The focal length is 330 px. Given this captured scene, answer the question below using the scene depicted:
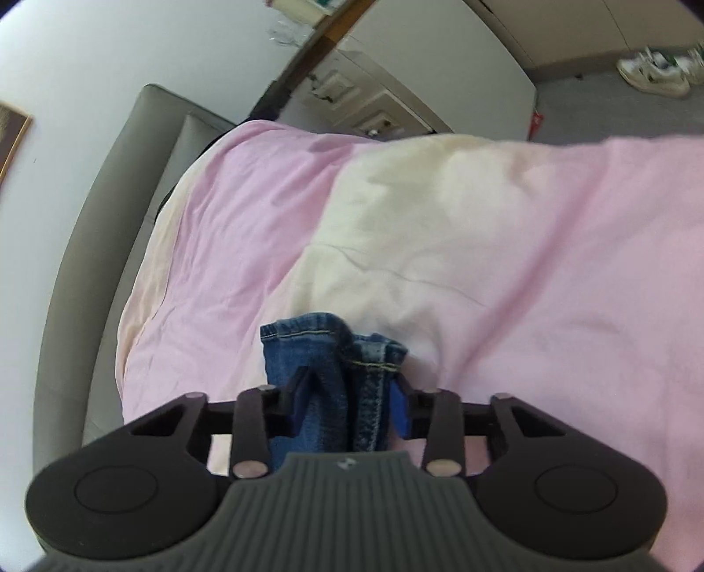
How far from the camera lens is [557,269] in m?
0.14

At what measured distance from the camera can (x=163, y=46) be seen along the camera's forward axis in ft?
2.35

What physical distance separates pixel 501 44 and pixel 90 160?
57.02 inches

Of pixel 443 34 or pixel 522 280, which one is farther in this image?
pixel 443 34

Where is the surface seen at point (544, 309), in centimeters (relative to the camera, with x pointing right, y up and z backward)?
(9.0, -0.7, -13.7)

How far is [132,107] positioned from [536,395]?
116.8cm

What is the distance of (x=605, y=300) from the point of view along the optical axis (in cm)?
11.1

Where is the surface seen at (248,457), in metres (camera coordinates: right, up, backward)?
(-0.022, -0.033, -0.059)

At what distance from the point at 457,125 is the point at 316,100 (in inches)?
16.09

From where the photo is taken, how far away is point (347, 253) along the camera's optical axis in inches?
9.32

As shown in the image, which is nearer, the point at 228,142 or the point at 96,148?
the point at 228,142

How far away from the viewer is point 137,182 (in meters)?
0.69

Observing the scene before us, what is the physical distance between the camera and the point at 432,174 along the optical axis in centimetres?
24.9

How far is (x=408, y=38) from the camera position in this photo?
64.8cm

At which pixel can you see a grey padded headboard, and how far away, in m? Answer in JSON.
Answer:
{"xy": [110, 220], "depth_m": 0.677}

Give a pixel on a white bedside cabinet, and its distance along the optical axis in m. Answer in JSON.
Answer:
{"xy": [352, 101], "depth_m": 0.787}

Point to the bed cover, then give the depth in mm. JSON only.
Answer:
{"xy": [484, 242], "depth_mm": 183}

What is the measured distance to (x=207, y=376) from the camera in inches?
15.11

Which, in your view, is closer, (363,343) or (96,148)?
(363,343)

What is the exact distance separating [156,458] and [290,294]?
10.13 inches
